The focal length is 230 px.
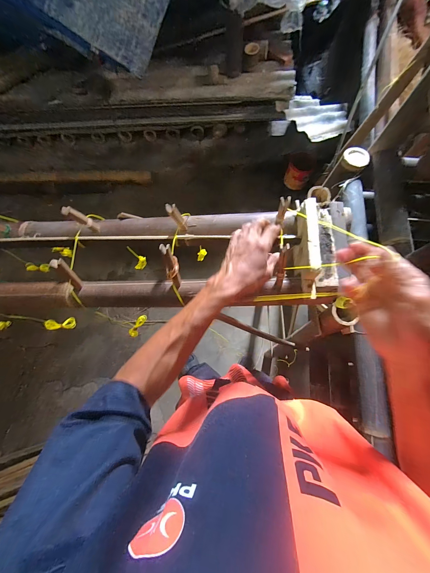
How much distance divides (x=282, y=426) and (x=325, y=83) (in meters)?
2.579

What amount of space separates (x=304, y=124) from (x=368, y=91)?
1.784 feet

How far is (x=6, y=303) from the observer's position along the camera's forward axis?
0.763 metres

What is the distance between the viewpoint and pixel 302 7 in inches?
33.45

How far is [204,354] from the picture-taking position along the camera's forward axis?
119.8cm

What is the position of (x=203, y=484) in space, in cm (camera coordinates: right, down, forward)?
(-1.0, 16.6, 19.7)

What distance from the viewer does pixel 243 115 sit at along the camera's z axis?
1.175 metres

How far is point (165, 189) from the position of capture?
1566 mm

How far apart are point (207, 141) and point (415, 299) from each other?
4.671ft

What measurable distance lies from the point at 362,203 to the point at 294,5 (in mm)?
774

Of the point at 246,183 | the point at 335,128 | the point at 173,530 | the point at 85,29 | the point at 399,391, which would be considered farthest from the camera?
the point at 246,183

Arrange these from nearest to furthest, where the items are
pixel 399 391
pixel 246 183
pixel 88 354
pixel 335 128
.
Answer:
pixel 399 391 < pixel 335 128 < pixel 88 354 < pixel 246 183

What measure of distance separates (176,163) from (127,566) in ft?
5.329

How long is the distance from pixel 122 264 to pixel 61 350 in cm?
55.9

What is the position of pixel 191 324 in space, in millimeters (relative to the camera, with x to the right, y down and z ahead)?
(-30, 48, 301)

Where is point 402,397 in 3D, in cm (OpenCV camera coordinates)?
(19.7, 11.6, 24.6)

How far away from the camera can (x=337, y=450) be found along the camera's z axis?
28.4 centimetres

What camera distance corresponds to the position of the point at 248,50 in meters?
1.033

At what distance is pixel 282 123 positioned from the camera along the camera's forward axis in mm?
1235

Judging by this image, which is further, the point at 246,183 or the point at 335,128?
the point at 246,183

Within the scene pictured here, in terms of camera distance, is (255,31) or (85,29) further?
(255,31)

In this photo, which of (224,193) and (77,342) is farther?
(224,193)

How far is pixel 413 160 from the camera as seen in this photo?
680 mm
